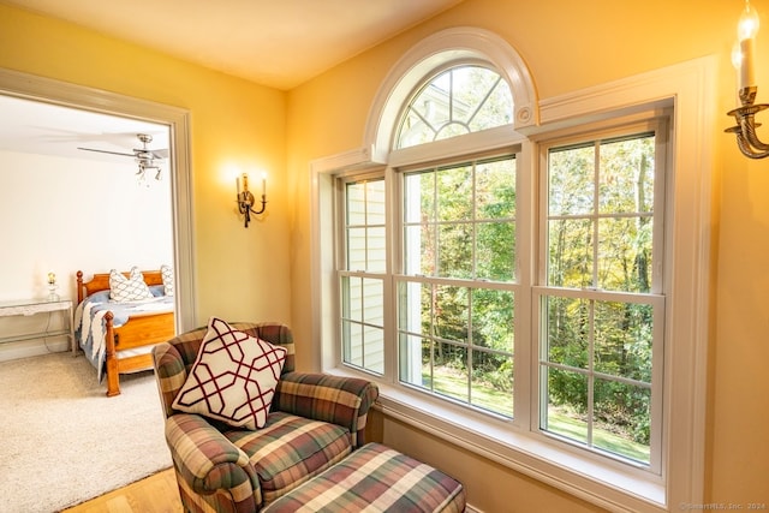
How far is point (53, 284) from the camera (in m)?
4.719
